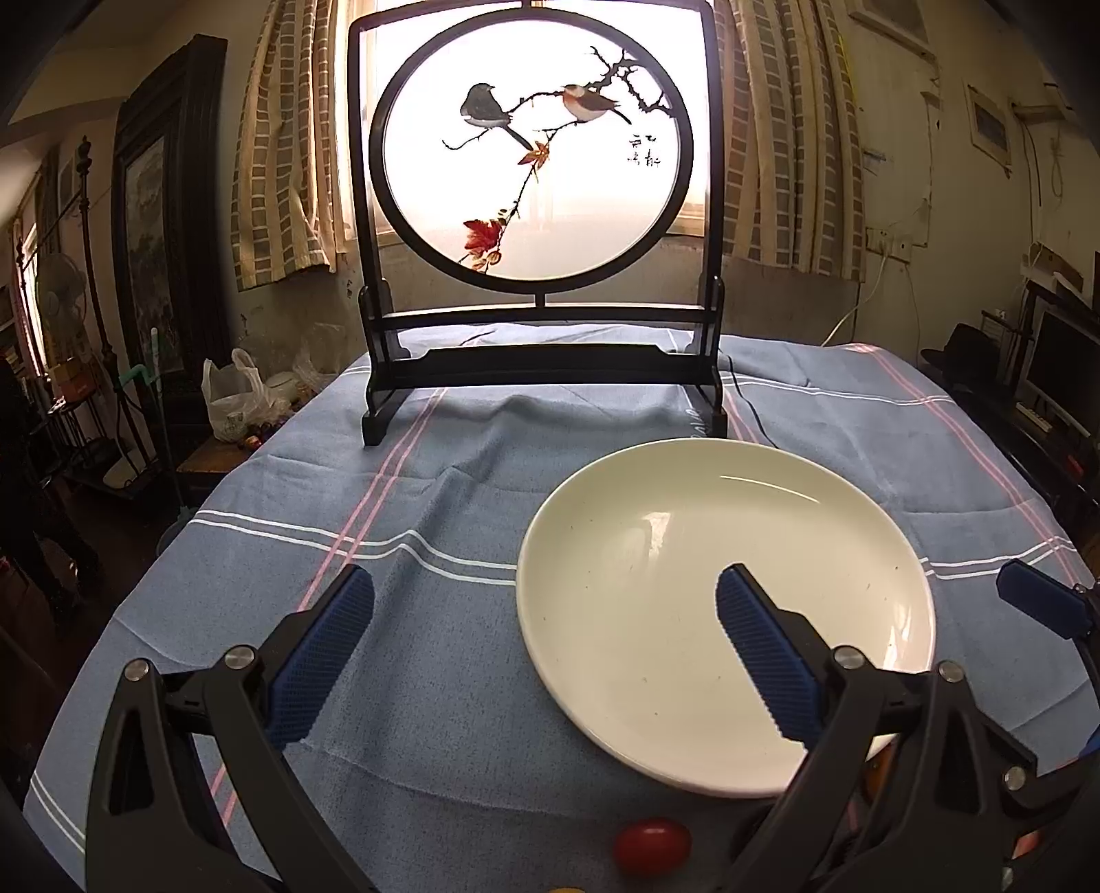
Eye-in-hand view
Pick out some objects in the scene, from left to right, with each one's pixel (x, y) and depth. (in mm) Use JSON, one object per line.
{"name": "white plastic bag", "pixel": [236, 396], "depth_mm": 901}
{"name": "white plastic bag", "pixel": [320, 357], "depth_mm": 1142}
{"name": "round black framed screen", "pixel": [529, 150], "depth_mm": 310}
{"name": "white plate", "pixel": [619, 569], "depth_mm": 246}

